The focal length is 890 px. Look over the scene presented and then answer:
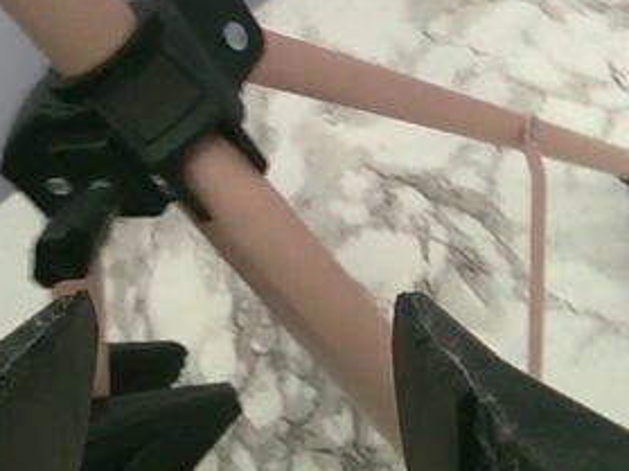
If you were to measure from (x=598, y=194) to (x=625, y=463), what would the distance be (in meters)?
0.389

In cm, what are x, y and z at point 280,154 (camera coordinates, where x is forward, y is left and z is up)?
(55.7, 2.2, 5.1)

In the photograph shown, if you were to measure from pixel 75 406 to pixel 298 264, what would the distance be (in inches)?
2.43

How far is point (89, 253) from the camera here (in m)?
0.177

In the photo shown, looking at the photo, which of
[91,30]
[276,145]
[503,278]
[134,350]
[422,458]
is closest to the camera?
[422,458]

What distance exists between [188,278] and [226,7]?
0.361m

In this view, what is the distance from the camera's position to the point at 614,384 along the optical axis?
0.389 metres

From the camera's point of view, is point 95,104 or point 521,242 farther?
point 521,242

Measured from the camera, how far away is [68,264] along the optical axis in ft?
0.574

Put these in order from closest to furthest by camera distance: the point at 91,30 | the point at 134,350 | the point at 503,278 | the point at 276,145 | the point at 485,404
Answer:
the point at 485,404 → the point at 91,30 → the point at 134,350 → the point at 503,278 → the point at 276,145

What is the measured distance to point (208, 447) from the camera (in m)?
0.262

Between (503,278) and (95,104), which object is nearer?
(95,104)

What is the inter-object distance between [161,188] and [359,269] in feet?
1.022

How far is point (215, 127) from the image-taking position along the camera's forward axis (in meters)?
0.170

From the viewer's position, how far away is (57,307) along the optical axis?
0.136 metres

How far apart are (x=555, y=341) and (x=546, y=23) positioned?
21.2cm

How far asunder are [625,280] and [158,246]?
0.279m

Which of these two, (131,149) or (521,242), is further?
(521,242)

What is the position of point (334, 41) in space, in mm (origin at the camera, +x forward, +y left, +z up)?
(600, -13, 132)

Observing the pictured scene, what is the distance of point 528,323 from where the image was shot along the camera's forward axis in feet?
1.382

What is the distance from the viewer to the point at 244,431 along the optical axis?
45.1 cm

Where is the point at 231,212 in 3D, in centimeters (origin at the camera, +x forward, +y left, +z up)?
(17.4, 1.7, 0.5)

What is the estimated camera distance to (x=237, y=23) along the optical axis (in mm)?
180
